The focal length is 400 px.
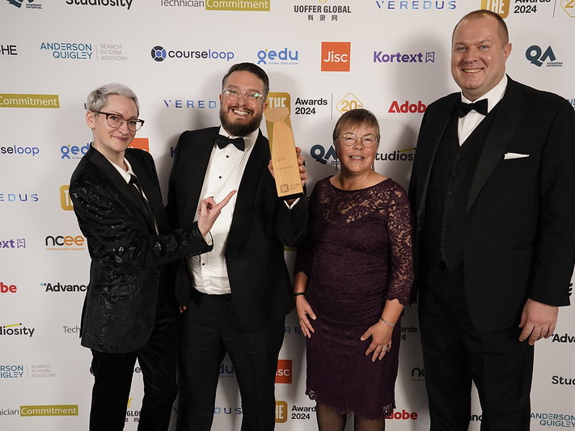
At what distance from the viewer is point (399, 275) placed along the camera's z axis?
168 cm

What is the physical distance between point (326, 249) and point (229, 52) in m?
1.13

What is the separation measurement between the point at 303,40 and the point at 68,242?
65.9 inches

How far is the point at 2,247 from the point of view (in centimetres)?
223

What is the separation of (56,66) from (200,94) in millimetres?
746

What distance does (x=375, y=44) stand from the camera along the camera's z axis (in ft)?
6.71

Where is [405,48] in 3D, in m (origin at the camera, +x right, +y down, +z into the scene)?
(0.60, -0.86, 2.04)

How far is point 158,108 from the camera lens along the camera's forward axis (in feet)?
6.95

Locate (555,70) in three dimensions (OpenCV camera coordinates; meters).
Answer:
(1.36, -0.73, 2.01)

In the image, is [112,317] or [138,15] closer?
[112,317]

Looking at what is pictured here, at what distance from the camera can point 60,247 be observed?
7.36 feet

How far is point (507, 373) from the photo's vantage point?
5.36ft

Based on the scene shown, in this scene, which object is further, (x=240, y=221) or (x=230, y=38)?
(x=230, y=38)

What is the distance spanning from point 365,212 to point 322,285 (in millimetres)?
386

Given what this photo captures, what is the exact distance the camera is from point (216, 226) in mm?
1767

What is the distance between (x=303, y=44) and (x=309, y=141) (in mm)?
485

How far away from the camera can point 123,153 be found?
1666 mm

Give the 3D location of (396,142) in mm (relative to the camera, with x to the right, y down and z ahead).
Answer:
(585, -390, 2143)

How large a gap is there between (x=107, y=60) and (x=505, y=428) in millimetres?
2526

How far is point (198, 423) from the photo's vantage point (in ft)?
6.18

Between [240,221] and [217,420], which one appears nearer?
[240,221]
